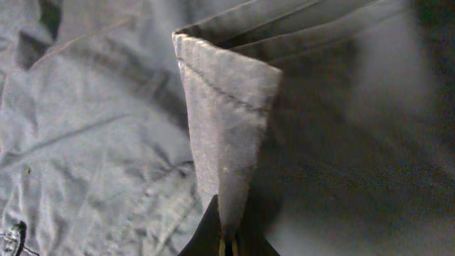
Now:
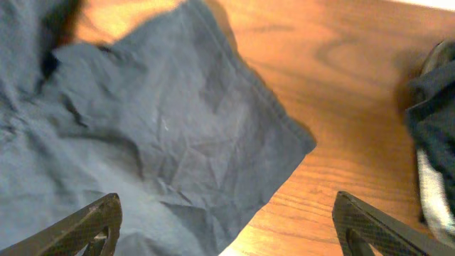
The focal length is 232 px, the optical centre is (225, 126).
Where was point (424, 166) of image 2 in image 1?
out of view
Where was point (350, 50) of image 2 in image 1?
out of view
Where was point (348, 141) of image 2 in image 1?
out of view
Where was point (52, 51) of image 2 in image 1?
out of view
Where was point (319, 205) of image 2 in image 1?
out of view
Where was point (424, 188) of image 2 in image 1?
out of view
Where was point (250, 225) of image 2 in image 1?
out of view
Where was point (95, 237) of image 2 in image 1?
on the gripper
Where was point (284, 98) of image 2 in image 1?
out of view
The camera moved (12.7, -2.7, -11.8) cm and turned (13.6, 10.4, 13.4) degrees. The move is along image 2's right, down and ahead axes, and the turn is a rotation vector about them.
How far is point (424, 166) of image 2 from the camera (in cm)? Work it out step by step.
Match in image 1: out of view, so can't triangulate
Estimated depth ≈ 22.4 cm
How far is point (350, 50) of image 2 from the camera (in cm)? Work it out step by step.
Match in image 1: out of view, so can't triangulate
Estimated depth ≈ 27.4 cm
